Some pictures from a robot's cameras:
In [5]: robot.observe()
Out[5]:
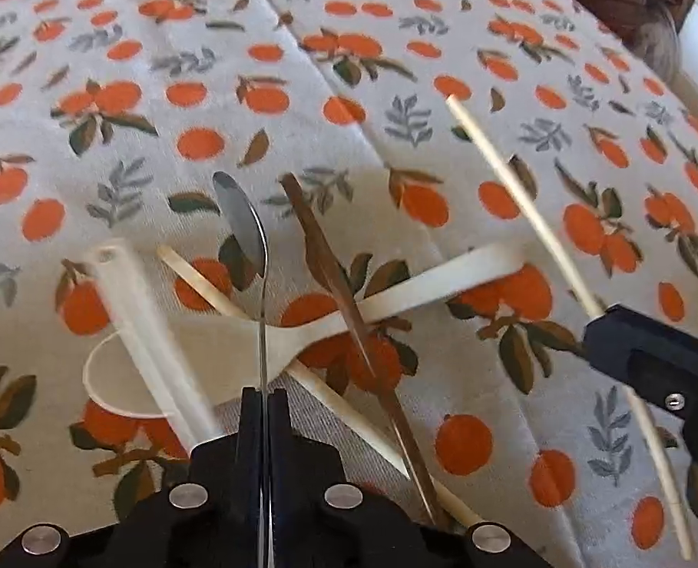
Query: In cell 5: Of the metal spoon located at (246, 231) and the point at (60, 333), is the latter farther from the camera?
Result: no
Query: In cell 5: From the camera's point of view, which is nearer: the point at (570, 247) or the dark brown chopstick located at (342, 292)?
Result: The dark brown chopstick located at (342, 292), it seems.
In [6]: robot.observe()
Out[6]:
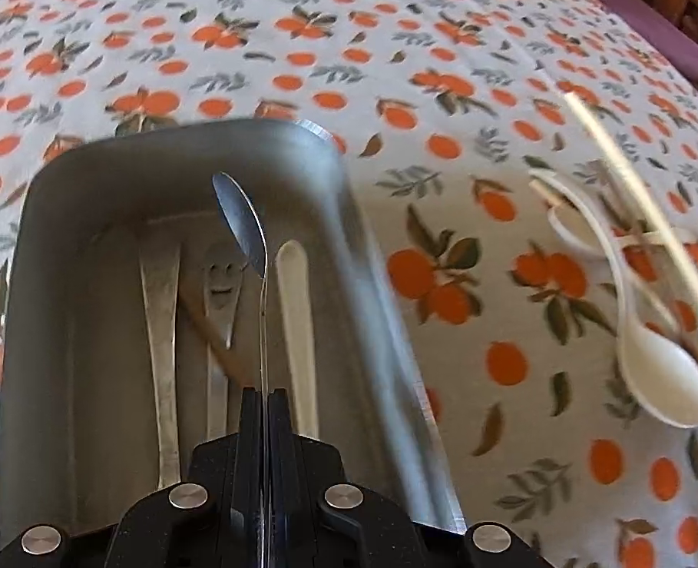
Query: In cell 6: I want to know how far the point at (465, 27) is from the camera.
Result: Around 0.381 metres.
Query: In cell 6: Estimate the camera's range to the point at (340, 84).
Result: Estimated at 0.295 metres.
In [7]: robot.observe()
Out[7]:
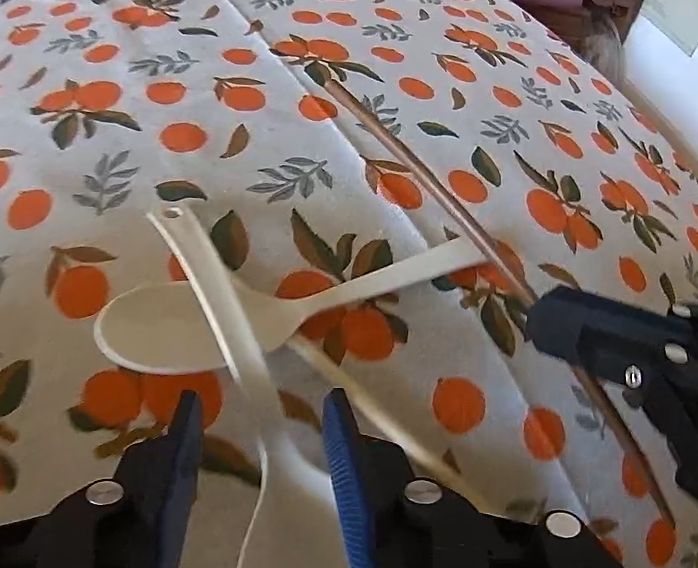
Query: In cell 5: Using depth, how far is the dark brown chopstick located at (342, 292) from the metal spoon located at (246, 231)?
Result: Around 0.044 metres, point to point.
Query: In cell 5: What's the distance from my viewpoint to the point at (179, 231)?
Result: Roughly 0.171 metres.
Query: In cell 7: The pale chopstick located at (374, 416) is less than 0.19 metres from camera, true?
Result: yes
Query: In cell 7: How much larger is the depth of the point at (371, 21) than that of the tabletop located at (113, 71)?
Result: Something like 0.082 metres.
